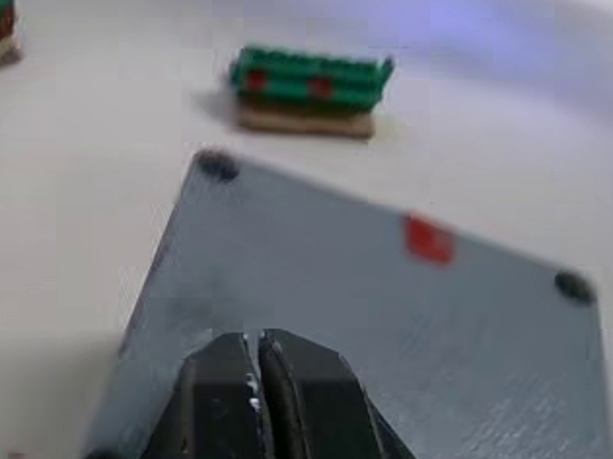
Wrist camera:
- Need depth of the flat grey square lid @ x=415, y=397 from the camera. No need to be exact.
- 12cm
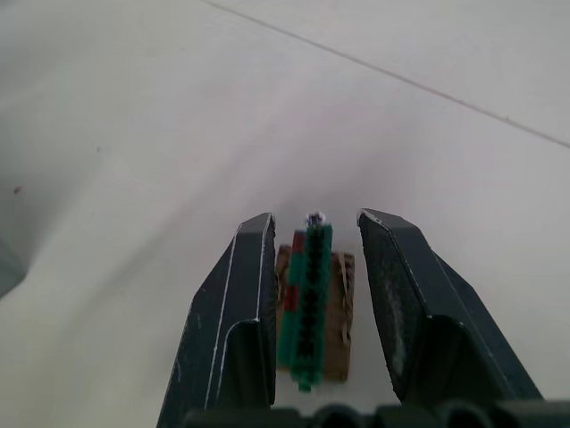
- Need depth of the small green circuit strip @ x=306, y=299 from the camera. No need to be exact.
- 11cm
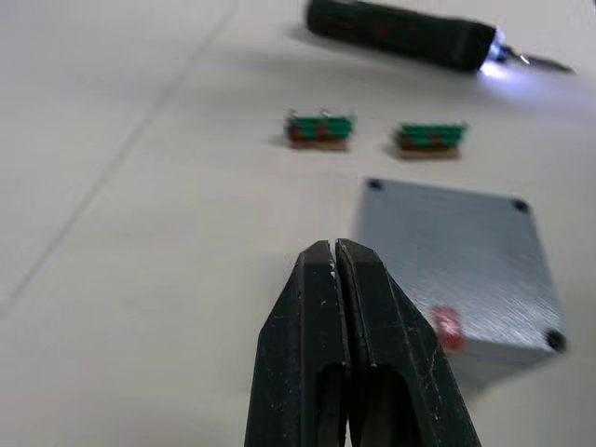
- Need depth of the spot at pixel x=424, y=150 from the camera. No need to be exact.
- 24cm
